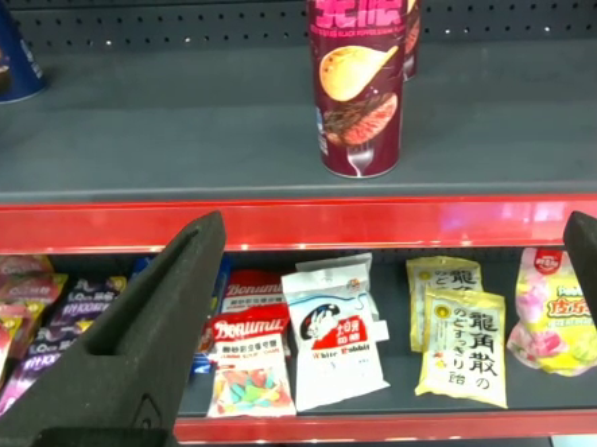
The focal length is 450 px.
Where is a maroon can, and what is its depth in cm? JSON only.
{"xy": [355, 26], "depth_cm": 26.5}
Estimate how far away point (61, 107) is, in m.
0.454
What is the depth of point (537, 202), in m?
0.333
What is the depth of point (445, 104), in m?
0.428
